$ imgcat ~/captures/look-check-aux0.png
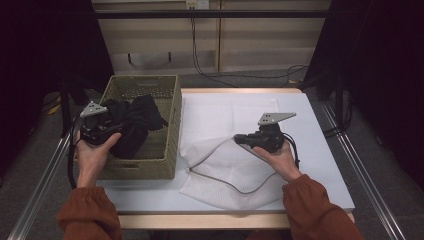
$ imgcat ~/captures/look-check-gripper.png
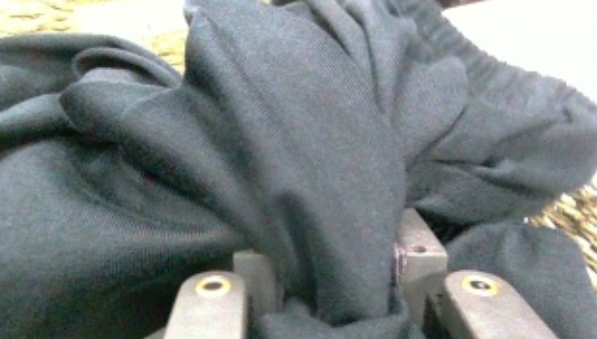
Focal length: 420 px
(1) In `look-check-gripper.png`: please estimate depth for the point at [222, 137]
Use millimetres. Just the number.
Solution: 79
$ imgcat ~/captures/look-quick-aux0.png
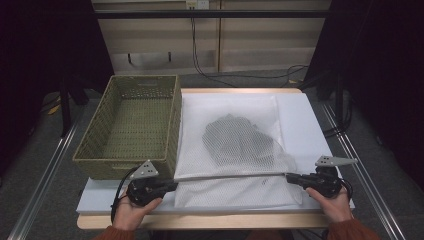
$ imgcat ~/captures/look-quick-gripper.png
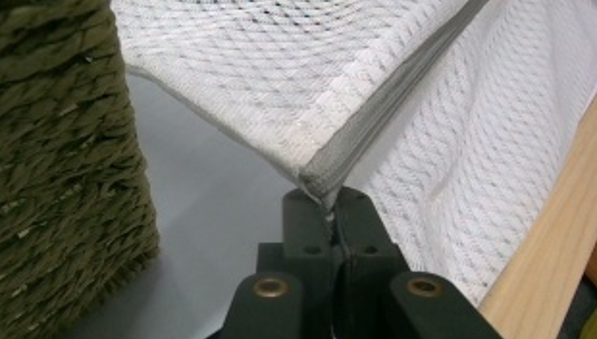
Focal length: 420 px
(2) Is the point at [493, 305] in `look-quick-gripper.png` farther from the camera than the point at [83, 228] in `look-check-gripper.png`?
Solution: yes
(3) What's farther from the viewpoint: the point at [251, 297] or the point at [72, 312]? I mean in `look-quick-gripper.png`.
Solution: point at [72, 312]
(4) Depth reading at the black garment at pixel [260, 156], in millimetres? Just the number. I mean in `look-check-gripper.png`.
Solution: 75
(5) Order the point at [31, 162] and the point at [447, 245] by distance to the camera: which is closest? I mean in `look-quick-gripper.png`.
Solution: point at [31, 162]
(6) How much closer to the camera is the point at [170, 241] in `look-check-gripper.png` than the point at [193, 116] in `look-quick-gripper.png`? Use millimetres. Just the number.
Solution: 114
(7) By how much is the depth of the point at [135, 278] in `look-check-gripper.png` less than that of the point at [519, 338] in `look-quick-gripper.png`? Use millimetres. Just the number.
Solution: 104
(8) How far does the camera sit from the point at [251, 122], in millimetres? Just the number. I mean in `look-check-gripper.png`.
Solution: 75
